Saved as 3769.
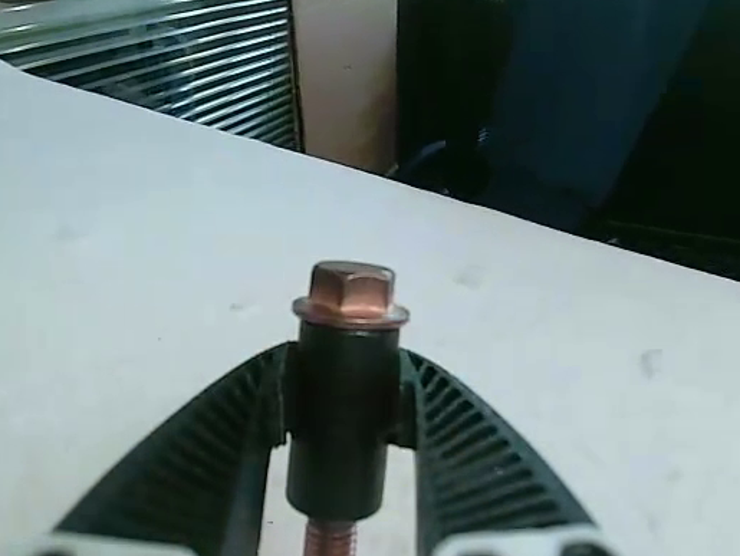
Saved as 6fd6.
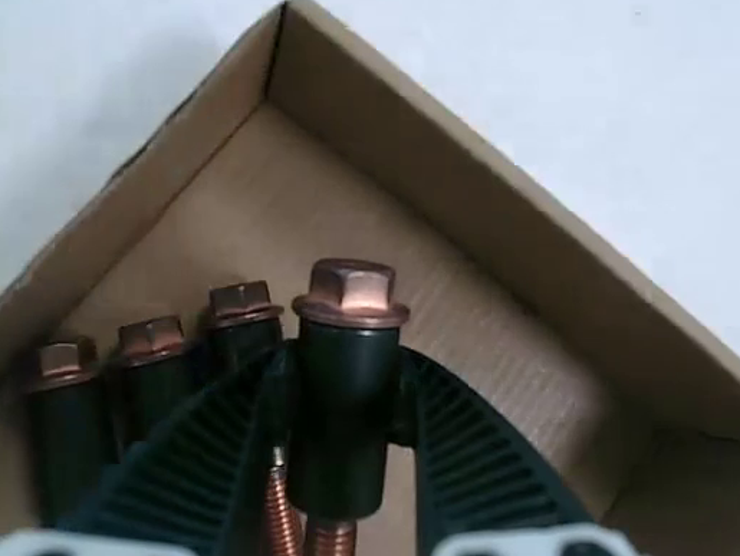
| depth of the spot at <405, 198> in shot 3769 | 474 mm |
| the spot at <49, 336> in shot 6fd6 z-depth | 159 mm |
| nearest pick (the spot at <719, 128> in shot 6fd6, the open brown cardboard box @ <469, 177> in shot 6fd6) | The open brown cardboard box @ <469, 177> in shot 6fd6 |
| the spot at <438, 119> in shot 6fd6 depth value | 133 mm |
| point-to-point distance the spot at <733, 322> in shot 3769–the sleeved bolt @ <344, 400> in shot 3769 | 336 mm |
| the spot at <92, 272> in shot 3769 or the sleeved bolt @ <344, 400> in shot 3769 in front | The sleeved bolt @ <344, 400> in shot 3769 |
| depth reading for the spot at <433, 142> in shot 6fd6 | 140 mm |
